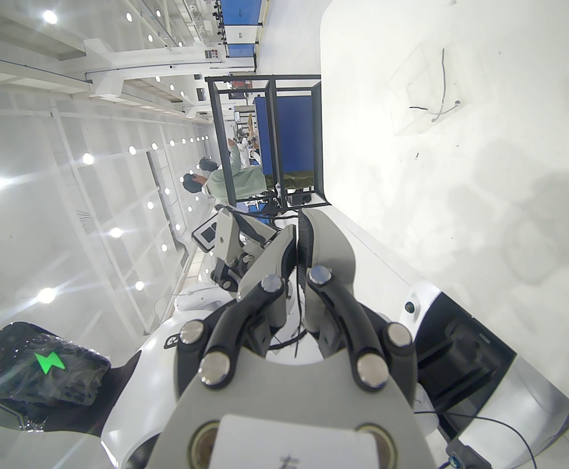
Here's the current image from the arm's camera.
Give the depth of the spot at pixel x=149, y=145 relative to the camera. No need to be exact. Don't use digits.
five hundred forty-five centimetres

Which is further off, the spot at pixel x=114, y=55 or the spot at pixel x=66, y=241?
the spot at pixel x=114, y=55

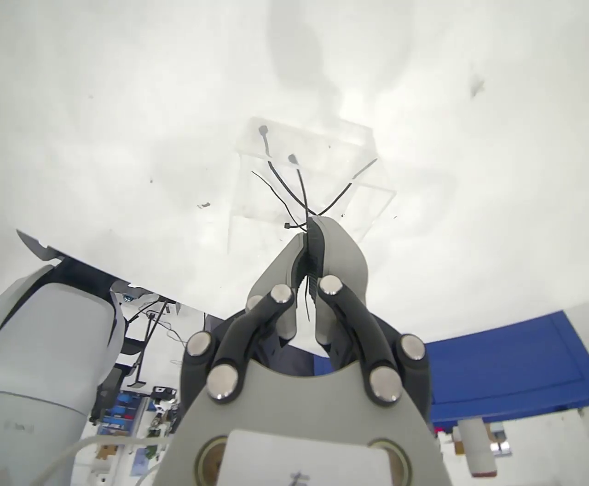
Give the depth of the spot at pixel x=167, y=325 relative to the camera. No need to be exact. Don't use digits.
two hundred thirteen centimetres

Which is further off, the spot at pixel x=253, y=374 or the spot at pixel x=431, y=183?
the spot at pixel x=431, y=183

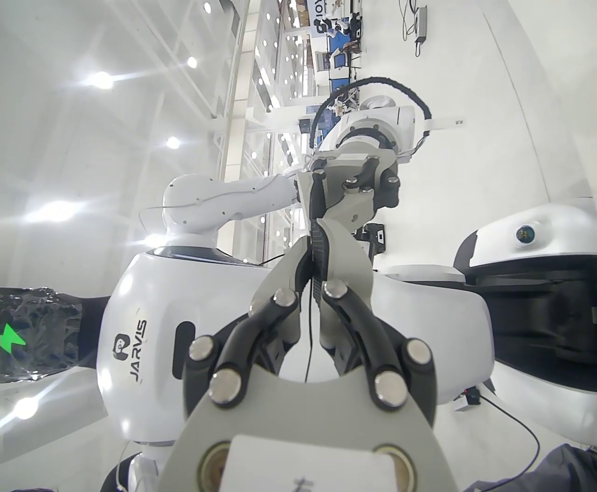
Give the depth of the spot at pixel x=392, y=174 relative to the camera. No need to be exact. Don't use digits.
seventeen centimetres

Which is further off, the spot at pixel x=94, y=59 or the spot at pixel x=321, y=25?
the spot at pixel x=321, y=25

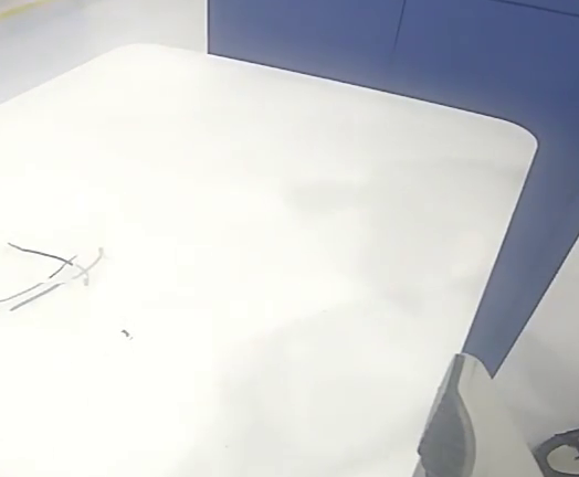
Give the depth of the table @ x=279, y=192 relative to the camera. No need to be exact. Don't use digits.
fifty-four centimetres

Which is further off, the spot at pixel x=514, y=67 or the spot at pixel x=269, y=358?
the spot at pixel x=514, y=67

